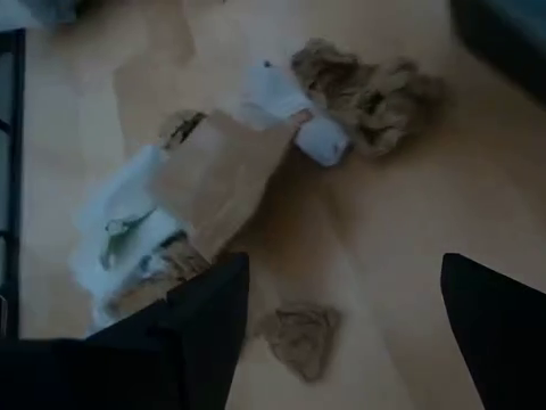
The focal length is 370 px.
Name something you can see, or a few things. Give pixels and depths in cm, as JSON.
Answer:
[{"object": "small brown scrap", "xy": [299, 335], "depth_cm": 17.7}]

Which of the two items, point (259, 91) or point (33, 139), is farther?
point (33, 139)

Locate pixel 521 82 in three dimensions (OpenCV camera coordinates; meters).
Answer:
(0.128, -0.063, 0.177)

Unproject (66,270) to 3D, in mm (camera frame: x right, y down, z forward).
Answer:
(-152, 49, 288)

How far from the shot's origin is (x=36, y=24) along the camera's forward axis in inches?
16.16

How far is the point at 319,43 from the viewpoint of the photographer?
0.208 metres

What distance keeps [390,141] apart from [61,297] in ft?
0.830

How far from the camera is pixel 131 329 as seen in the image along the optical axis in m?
0.066

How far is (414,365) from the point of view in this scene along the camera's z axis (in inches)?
6.20

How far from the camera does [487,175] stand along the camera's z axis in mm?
170

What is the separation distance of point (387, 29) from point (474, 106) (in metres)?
0.082

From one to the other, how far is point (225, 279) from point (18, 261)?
304 mm

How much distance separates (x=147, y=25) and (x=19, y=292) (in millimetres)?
253

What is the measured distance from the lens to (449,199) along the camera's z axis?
0.174 m

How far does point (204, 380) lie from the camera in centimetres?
7.5

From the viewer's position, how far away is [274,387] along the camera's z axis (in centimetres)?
18.4

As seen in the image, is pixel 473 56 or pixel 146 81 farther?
pixel 146 81

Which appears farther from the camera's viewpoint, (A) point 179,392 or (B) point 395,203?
(B) point 395,203
